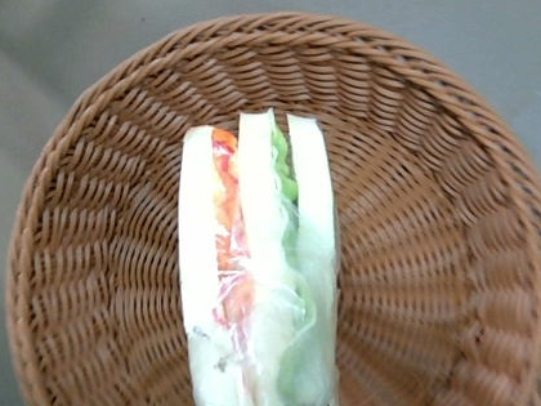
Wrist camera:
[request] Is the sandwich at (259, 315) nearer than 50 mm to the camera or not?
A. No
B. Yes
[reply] A
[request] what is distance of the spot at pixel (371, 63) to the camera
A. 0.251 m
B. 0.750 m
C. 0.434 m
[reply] A
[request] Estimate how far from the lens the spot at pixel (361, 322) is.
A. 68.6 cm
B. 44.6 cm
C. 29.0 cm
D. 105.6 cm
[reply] C
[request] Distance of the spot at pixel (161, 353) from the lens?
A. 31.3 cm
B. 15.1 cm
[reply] A
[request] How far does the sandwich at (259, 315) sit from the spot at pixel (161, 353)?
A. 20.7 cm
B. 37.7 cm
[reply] A
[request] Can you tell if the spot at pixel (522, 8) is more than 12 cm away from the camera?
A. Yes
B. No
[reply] A
